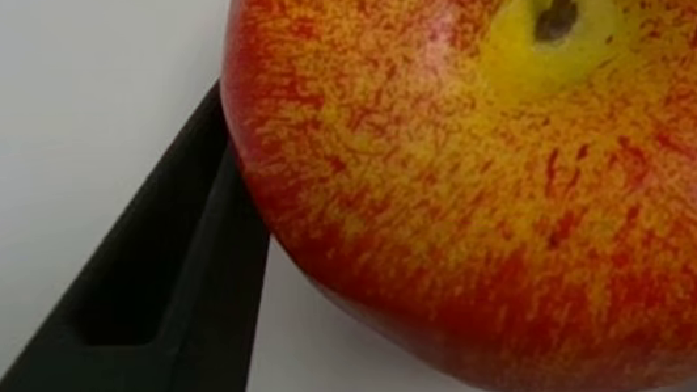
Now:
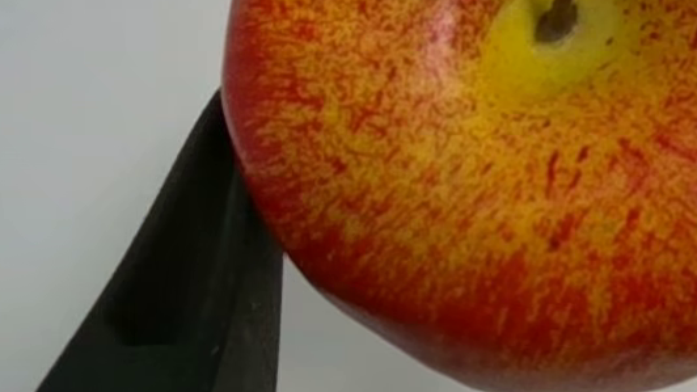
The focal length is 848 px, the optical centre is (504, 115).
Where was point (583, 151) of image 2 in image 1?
moved
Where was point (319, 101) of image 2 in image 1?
moved
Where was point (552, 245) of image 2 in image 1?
moved
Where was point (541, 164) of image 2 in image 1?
moved
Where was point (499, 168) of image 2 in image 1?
moved
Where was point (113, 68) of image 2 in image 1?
out of view
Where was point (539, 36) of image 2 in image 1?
moved
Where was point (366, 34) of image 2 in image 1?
moved
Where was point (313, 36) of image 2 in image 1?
moved
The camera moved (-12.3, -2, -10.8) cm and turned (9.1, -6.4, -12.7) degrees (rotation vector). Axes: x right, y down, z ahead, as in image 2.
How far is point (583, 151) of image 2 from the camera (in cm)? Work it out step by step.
Same point in image 1: it moved, so can't triangulate
Depth by eye: about 7.5 cm
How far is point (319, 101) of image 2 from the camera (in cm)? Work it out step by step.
Same point in image 1: it moved, so can't triangulate
Depth by eye: about 7.8 cm
